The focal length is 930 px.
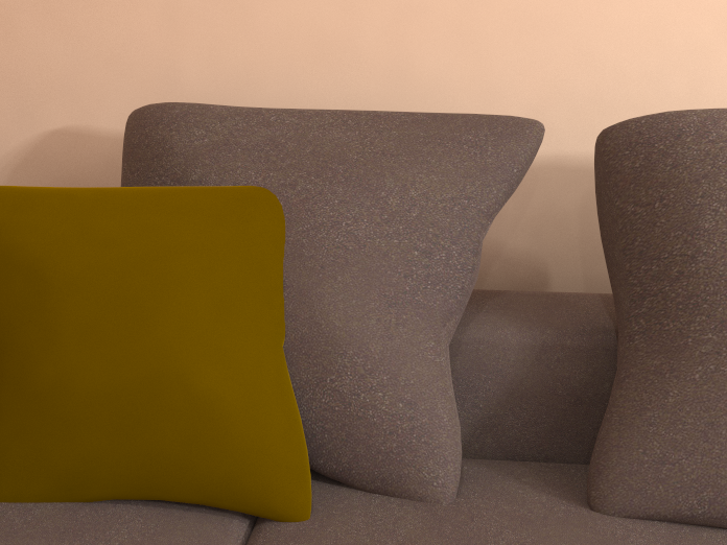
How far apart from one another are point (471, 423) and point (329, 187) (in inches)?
18.0

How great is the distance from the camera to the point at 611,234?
56.7 inches

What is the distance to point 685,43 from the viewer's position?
5.90 ft

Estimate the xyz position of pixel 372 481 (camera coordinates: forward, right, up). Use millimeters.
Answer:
(1371, 13, -312)

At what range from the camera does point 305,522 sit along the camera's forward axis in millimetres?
1298

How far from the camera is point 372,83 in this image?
1870 mm

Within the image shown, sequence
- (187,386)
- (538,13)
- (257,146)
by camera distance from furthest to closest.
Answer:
(538,13) → (257,146) → (187,386)

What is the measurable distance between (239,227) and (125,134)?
460 millimetres

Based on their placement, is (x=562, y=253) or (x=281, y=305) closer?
(x=281, y=305)

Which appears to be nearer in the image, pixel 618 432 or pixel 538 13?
pixel 618 432

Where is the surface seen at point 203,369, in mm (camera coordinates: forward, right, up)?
(1279, -223, -134)

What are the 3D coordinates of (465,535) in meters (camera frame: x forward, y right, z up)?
(1.24, 0.14, -0.36)

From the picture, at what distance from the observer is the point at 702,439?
4.13 ft

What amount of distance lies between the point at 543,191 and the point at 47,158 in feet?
3.43

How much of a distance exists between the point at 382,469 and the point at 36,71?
1.15m

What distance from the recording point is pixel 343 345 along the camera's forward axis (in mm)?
1365

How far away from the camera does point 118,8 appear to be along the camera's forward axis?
188 centimetres

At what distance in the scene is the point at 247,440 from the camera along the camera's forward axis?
1.28 meters

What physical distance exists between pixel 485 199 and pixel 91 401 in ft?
2.22

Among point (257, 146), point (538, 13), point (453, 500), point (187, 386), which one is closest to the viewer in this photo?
point (187, 386)

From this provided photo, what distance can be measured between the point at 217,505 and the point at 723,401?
0.71 m

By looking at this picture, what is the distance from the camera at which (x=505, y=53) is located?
1833 mm

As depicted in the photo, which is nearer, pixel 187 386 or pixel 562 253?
pixel 187 386
